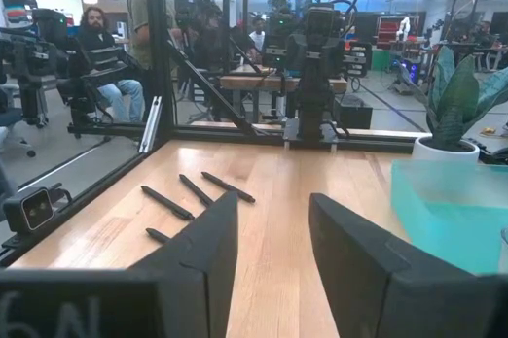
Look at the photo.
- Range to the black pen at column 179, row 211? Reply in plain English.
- The depth is 450 mm.
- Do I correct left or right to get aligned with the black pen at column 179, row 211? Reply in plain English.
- Left, judging by the image.
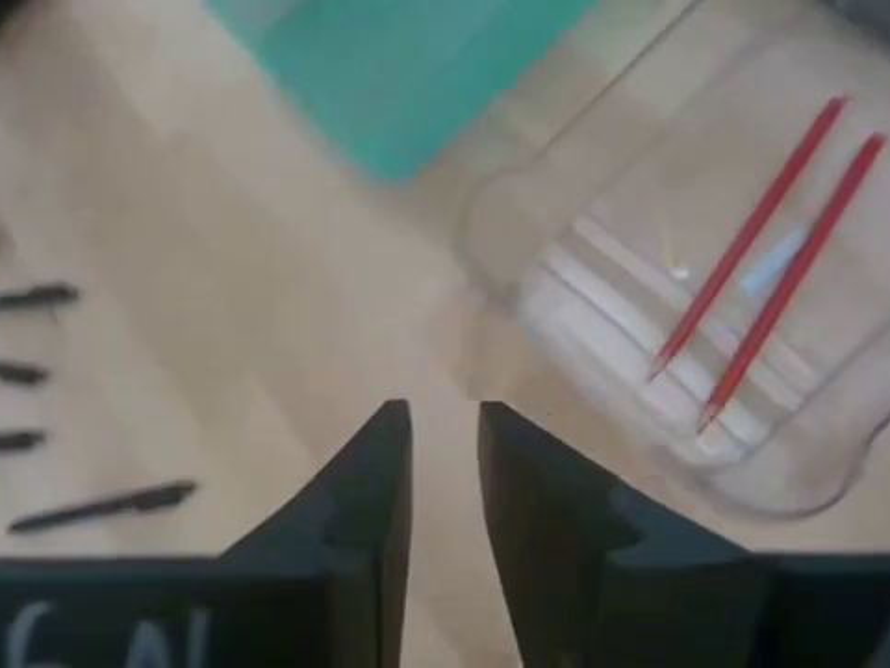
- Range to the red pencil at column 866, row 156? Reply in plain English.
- The depth is 291 mm.
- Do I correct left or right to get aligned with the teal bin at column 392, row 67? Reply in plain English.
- Left, judging by the image.
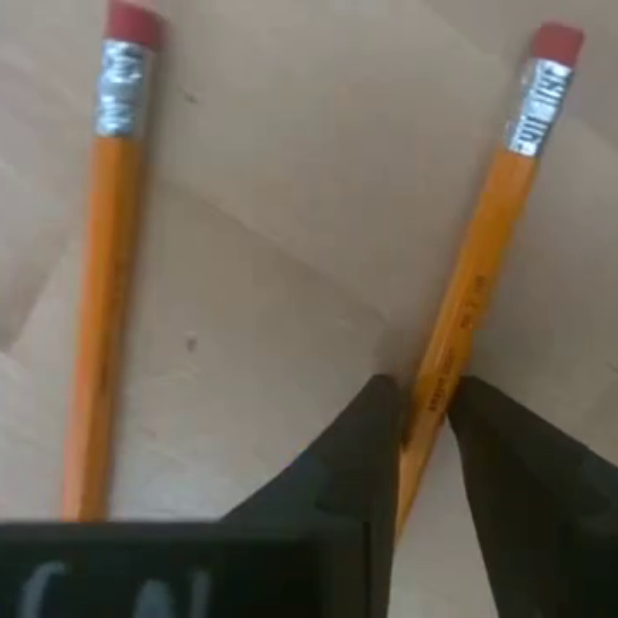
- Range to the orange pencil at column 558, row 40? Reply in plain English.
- The depth is 77 mm.
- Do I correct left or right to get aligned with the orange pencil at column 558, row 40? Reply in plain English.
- Right, judging by the image.
